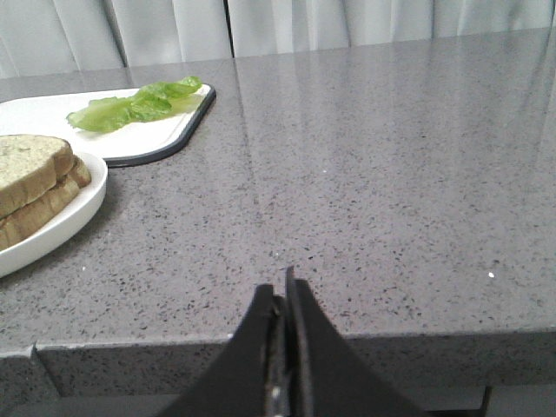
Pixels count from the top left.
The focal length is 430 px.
### How far must the arm move sideways so the gripper is aligned with the bread at (36, 161)? Round it.
Close to 0.17 m left.

### In the direction the gripper is pointing, how far off is the bread at (36, 161)? Round it.
0.20 m from the fingertips.

